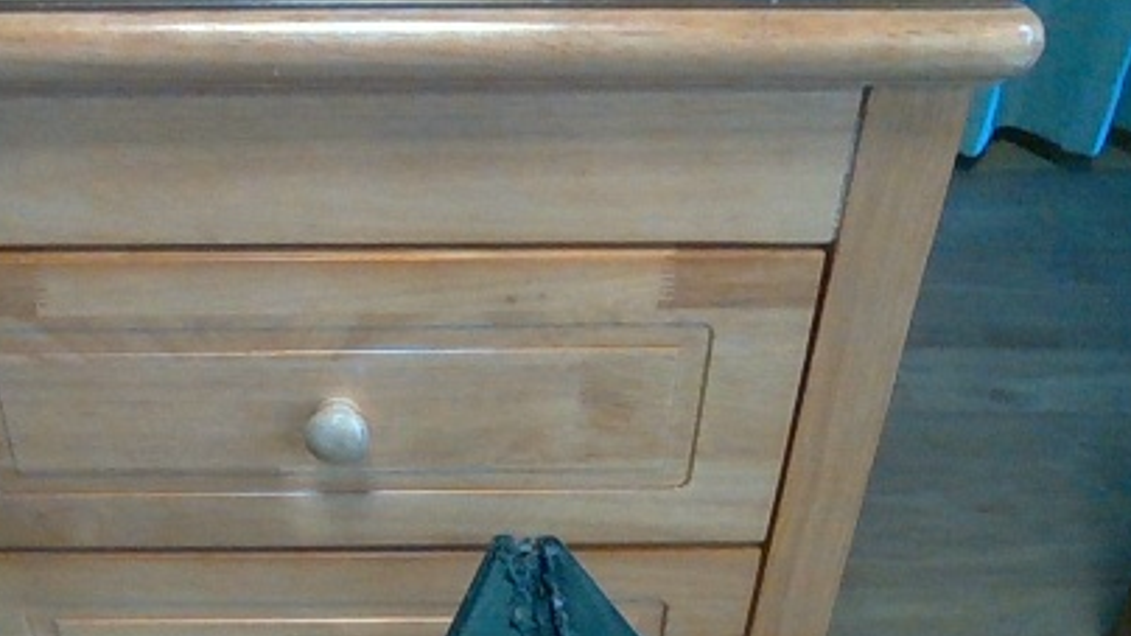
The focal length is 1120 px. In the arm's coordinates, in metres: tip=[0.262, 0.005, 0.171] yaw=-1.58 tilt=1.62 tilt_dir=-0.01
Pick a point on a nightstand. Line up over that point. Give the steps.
Nightstand: pixel (320, 49)
Where the gripper would land: below the picture
Offset right in the picture: about -0.038 m
Offset up in the picture: about 0.281 m
Picture right, in the arm's axes = (cos(yaw), sin(yaw)) = (cos(-1.58), sin(-1.58)) = (-0.009, -1.000)
Picture up, in the arm's axes = (-sin(yaw), cos(yaw)) = (1.000, -0.009)
Move = offset right * picture right + offset up * picture up = -0.038 * (-0.009, -1.000) + 0.281 * (1.000, -0.009) = (0.281, 0.035) m
Goal = tip + move = (0.262, 0.005) + (0.281, 0.035) = (0.543, 0.040) m
Distance to move = sqrt(0.281^2 + 0.035^2) = 0.283 m
Lined up before the move (within 0.02 m)? 0.283 >= 0.02, so no
